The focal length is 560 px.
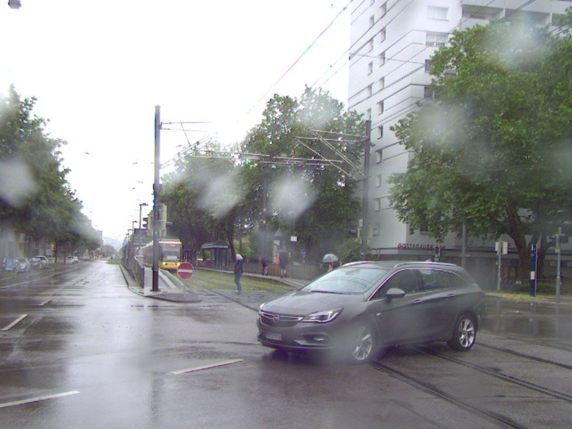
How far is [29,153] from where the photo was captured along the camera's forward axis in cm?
3820

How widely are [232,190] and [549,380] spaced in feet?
201

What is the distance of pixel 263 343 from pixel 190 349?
11389 millimetres

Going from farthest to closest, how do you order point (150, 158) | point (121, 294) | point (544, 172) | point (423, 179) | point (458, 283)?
point (423, 179)
point (544, 172)
point (150, 158)
point (121, 294)
point (458, 283)

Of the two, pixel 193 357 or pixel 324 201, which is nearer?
pixel 193 357

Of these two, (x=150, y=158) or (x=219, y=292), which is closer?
(x=219, y=292)

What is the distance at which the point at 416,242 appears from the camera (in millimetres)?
60451

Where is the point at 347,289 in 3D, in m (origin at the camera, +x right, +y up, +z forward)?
(0.89, -1.09, 8.56)

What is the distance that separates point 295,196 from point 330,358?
55.9 metres

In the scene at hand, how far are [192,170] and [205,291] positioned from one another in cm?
5974

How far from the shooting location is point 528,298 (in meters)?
27.6

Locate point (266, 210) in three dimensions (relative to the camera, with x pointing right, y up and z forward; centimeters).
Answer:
(-284, 51, 7667)

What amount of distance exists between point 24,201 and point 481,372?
123 feet

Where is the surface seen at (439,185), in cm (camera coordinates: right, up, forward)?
(1189, 206, 4704)

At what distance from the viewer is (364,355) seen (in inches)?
337

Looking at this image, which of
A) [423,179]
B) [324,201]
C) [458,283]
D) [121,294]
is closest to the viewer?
[458,283]

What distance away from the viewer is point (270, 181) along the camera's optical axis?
69716 millimetres

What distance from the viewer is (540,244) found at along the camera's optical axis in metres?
59.9

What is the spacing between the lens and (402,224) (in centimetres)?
6227

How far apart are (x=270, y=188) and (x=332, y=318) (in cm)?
5672

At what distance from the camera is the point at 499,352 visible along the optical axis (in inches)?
378

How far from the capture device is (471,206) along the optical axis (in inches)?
1738

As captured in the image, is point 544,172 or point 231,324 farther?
point 544,172
